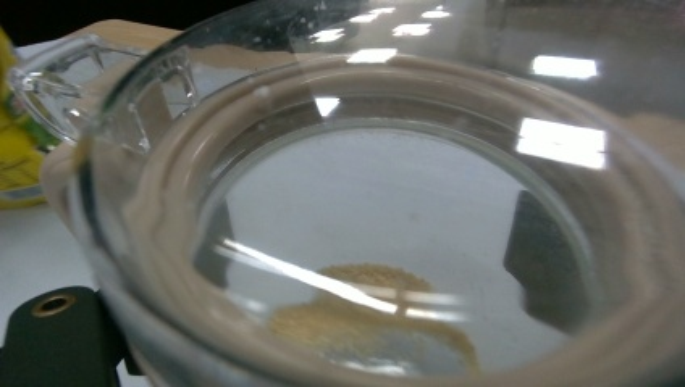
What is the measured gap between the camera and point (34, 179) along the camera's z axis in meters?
0.214

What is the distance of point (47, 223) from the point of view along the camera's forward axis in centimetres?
22.2

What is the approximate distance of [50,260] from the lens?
203 millimetres

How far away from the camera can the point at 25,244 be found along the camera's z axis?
0.212 metres

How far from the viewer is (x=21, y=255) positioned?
0.206m

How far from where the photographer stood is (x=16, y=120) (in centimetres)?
19.0
